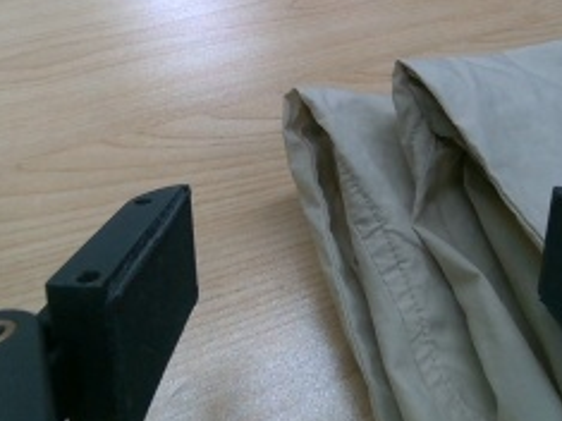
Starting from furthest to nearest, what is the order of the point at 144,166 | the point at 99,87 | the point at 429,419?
the point at 99,87 > the point at 144,166 > the point at 429,419

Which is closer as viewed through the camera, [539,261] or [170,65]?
[539,261]

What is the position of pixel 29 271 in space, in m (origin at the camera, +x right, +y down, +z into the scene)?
(-0.070, 0.017, 0.152)

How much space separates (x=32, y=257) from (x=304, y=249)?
78mm

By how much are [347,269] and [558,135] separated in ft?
0.204

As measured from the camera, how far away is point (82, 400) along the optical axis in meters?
0.074

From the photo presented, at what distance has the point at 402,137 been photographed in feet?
0.433

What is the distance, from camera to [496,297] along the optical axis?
0.114m

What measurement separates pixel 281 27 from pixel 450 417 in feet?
0.543

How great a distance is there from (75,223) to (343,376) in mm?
90

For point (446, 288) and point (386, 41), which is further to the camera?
point (386, 41)

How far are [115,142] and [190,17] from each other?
2.89 inches

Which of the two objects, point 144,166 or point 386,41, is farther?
point 386,41

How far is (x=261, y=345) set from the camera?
138 mm

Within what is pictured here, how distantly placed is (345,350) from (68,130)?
11.9 centimetres

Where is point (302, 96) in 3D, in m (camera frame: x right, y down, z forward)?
(0.006, -0.030, 0.136)

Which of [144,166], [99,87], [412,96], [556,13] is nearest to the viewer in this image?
[412,96]

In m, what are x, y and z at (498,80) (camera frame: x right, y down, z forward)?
(0.056, -0.033, 0.127)

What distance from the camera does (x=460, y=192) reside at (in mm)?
133

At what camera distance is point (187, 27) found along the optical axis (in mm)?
216

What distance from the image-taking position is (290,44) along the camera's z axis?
0.210m

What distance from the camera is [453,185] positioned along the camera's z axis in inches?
5.25

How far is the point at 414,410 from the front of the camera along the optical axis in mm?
108
